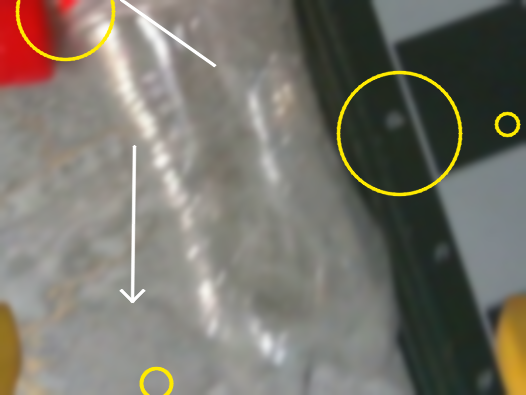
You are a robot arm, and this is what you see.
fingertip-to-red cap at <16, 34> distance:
4.3 inches
